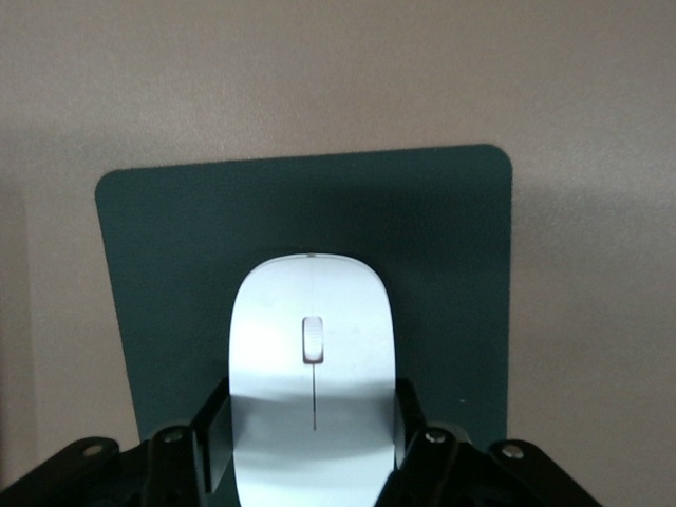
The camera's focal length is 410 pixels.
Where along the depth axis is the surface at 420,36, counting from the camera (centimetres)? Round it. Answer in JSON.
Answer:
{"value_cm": 15}
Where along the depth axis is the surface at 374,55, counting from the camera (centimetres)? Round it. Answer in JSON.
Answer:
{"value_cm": 15}
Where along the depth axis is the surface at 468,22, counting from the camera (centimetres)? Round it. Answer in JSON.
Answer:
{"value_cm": 15}
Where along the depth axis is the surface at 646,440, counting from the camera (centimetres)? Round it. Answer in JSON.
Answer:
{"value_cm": 18}
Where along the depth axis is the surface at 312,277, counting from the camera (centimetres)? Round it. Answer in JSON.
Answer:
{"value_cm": 14}
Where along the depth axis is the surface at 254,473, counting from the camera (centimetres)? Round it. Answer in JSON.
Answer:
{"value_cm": 14}
